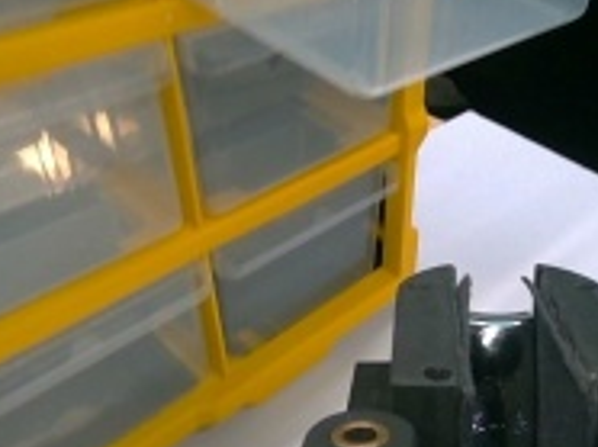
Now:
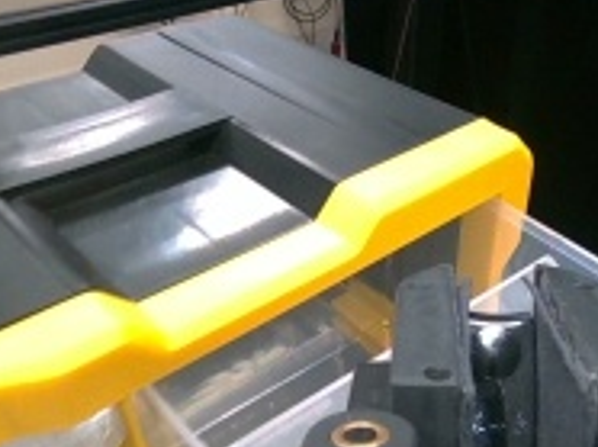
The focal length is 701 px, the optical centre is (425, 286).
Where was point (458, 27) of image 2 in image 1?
out of view
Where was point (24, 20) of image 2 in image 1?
out of view
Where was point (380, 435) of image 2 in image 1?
on the gripper
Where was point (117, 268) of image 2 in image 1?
out of view
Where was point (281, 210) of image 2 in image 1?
out of view
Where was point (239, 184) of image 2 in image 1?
out of view
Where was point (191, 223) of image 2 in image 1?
out of view
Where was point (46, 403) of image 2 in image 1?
out of view
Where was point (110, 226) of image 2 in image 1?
out of view
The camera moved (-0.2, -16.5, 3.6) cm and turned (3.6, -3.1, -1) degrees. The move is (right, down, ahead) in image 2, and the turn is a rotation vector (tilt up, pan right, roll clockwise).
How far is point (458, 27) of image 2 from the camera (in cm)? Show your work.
Match in image 1: out of view, so can't triangulate
Depth by eye ≈ 139.1 cm
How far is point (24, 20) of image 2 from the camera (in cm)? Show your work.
Match in image 1: out of view, so can't triangulate
Depth by eye ≈ 89.3 cm
